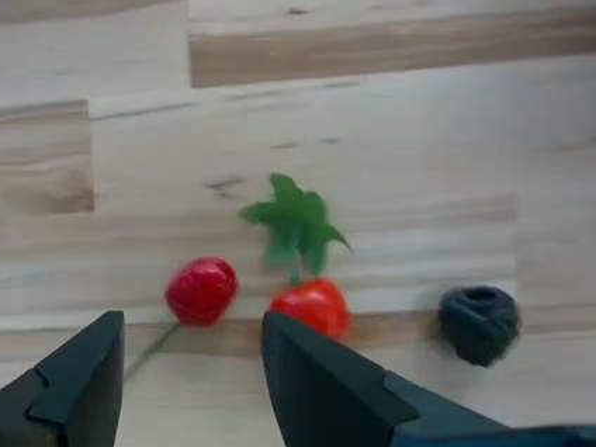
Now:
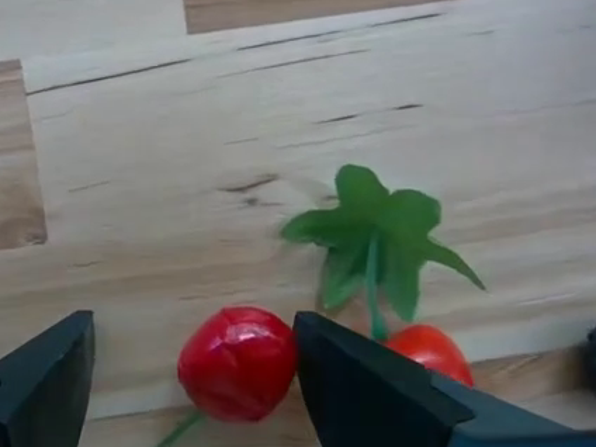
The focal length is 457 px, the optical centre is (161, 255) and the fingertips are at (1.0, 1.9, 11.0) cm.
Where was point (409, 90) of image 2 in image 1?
[332, 130]
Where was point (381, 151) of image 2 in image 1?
[311, 167]
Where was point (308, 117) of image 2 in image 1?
[266, 143]
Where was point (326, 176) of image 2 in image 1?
[268, 180]
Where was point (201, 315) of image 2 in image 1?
[184, 260]
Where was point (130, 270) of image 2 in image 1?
[145, 231]
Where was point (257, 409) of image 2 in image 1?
[210, 320]
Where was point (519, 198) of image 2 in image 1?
[403, 206]
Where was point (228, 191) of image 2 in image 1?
[209, 187]
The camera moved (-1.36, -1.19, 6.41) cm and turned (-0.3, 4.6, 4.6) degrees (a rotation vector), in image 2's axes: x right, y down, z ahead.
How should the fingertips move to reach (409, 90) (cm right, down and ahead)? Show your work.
Match in image 1: (332, 130)
Lens distortion: small
With the camera's turn undone = (332, 130) rotated by (0.3, -4.6, -4.6) degrees = (281, 119)
Parallax in x = 281 - 409 = -128 px
Pixels from centre = 281 - 161 = 120 px
Depth = (focal length × move right - pixels from centre × move ahead) / parallax = (457 × (-1.36) - 120 × 6.41) / (-128) = (-621.52 - 769.2) / (-128) = -1390.72 / (-128) = 10.9 cm
Right of the camera = (x - centre x) × depth / focal length = (409 - 161) × 10.9 / 457 = 5.9 cm
Down from the camera = (y - centre y) × depth / focal length = (90 - 255) × 10.9 / 457 = -3.9 cm
From the fingertips = (right, down, depth) - fingertips = (5.9, -3.9, 10.9) - (1.0, 1.9, 11.0) = (4.9, -5.8, -0.1) cm
If I closed now, would that point be between the fingertips? no
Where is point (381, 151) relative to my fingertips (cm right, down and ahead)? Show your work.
Match in image 1: (311, 167)
Lens distortion: small
With the camera's turn undone = (311, 167) rotated by (0.3, -4.6, -4.6) degrees = (264, 156)
Parallax in x = 264 - 381 = -117 px
Pixels from centre = 264 - 161 = 103 px
Depth = (focal length × move right - pixels from centre × move ahead) / parallax = (457 × (-1.36) - 103 × 6.41) / (-117) = (-621.52 - 660.23) / (-117) = -1281.75 / (-117) = 11.0 cm
Right of the camera = (x - centre x) × depth / focal length = (381 - 161) × 11.0 / 457 = 5.3 cm
Down from the camera = (y - centre y) × depth / focal length = (151 - 255) × 11.0 / 457 = -2.5 cm
From the fingertips = (right, down, depth) - fingertips = (5.3, -2.5, 11.0) - (1.0, 1.9, 11.0) = (4.3, -4.4, 0.0) cm
If I closed now, would that point be between the fingertips? no
